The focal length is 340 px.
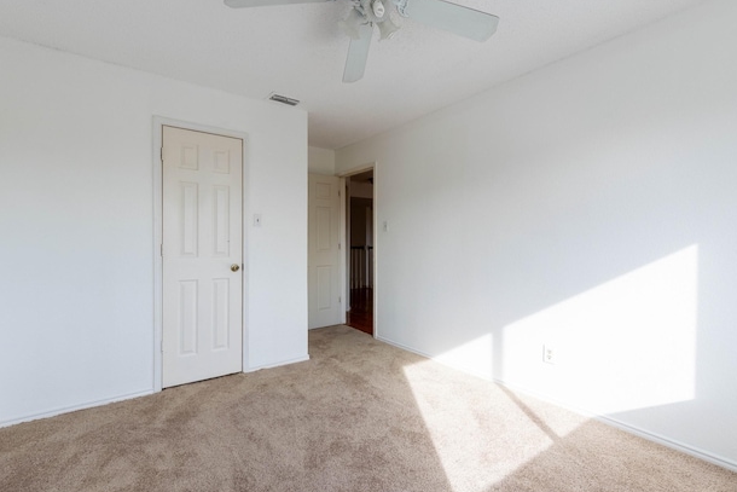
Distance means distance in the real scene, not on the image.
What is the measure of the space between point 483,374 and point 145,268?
280cm

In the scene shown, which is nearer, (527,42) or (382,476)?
(382,476)

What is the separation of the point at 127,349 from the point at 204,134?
175 centimetres

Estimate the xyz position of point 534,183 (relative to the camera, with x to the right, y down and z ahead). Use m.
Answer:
(1.22, -0.46, 2.51)

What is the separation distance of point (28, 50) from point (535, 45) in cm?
325

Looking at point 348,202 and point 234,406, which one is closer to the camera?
point 234,406

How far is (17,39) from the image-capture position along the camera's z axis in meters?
2.09

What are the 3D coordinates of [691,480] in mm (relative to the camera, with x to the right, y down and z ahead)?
(1556, 1128, 1671)

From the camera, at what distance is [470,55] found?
7.51 ft

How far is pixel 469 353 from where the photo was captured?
117 inches

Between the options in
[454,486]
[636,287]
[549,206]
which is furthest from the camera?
[549,206]

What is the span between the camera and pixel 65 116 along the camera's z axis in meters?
2.24

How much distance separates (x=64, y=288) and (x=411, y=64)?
9.23ft

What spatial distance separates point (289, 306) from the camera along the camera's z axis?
10.7ft

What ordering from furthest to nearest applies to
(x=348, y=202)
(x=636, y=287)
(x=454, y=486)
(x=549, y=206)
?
(x=348, y=202)
(x=549, y=206)
(x=636, y=287)
(x=454, y=486)

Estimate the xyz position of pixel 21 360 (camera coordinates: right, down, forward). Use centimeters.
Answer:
(-219, 72, 212)

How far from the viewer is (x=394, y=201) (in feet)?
12.3

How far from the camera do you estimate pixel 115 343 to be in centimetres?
242

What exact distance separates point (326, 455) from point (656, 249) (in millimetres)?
2173

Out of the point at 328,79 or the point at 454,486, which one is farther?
the point at 328,79

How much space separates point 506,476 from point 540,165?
1975 millimetres

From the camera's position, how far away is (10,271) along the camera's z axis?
2083mm

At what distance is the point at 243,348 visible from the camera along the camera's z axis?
299 centimetres
